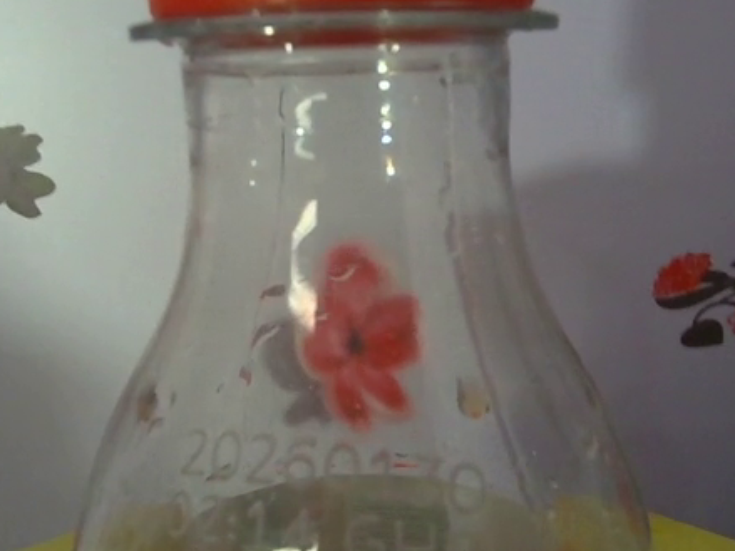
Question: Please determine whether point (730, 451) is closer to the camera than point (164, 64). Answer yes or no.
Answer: No

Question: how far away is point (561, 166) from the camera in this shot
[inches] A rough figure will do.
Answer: About 12 inches

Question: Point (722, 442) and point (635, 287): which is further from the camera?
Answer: Point (722, 442)

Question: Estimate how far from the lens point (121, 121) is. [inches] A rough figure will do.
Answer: About 11 inches

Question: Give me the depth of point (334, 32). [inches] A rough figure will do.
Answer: About 3 inches

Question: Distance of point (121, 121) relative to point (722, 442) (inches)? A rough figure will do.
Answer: About 15 inches

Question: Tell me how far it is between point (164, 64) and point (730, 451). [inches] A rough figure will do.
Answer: About 15 inches

